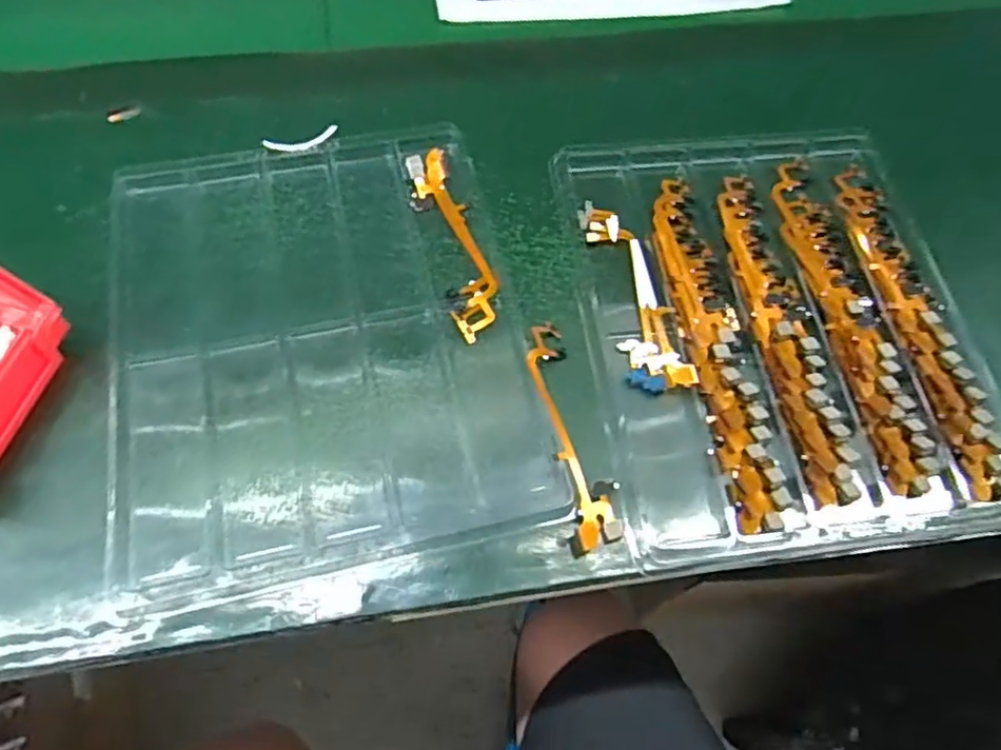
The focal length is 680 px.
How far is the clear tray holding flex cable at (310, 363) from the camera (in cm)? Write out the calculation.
Endpoints: (340, 138), (340, 570)
Physical span ~ 24.2 cm
Apparent span = 570 - 138 = 432 px
Depth = focal length * physical span / apparent span = 680 * 24.2 / 432 = 38.1 cm
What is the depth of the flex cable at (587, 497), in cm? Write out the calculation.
Endpoints: (547, 323), (600, 546)
Physical span ~ 12.0 cm
Apparent span = sqrt((600 - 547)**2 + (546 - 323)**2) = 229 px
Depth = focal length * physical span / apparent span = 680 * 12.0 / 229 = 35.6 cm
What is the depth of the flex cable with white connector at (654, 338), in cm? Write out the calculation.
Endpoints: (589, 200), (666, 391)
Physical span ~ 12.1 cm
Apparent span = sqrt((666 - 589)**2 + (391 - 200)**2) = 206 px
Depth = focal length * physical span / apparent span = 680 * 12.1 / 206 = 39.9 cm
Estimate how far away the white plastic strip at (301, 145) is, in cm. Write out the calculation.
Endpoints: (262, 146), (338, 130)
Physical span ~ 5.0 cm
Apparent span = sqrt((338 - 262)**2 + (146 - 130)**2) = 78 px
Depth = focal length * physical span / apparent span = 680 * 5.0 / 78 = 43.6 cm
